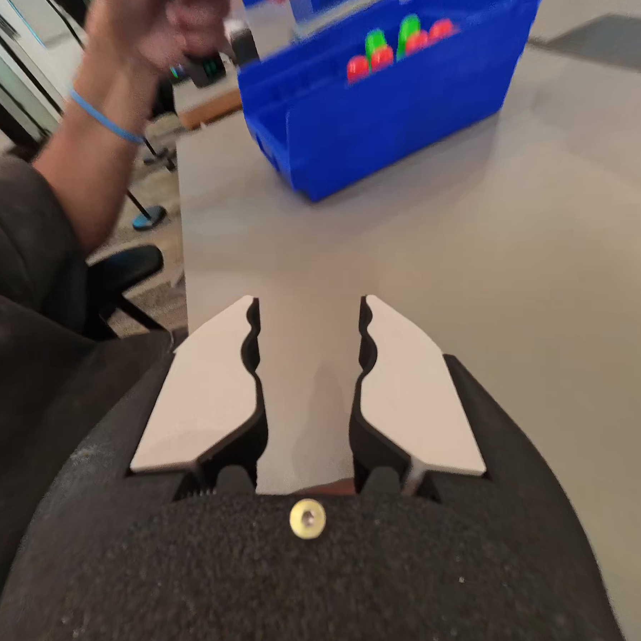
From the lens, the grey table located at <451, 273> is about 252mm away.
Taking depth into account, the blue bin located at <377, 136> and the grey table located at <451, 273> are 185mm apart.
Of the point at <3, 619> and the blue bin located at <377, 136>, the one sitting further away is the blue bin located at <377, 136>.
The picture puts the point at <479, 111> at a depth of 353mm.
